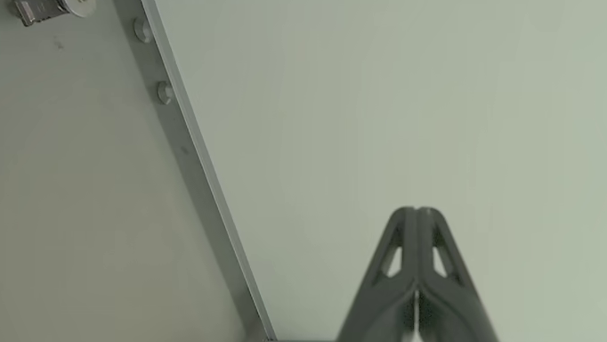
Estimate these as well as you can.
How far does the camera sit from pixel 212,180 (inches)?
around 30.9in

I want to know how far pixel 431,90 is from the camera. Report lengths in inches.
around 23.4in

Looking at this photo, what's the depth of pixel 303,123 (inches)?
around 26.8in

In three-dimensional space, how far apart are pixel 431,90 and pixel 109,93 (inches)?
around 18.1in

Tell me the distance from the camera to pixel 588,100. Report lengths in inches.
around 20.4in

Tell me which of pixel 462,34 and pixel 109,93 is more distant from the lens.
pixel 109,93

Could you check if pixel 47,56 is closer to the camera than 42in? Answer yes or no.
yes

How far is pixel 588,100 from pixel 47,56 (inches)?
around 27.2in

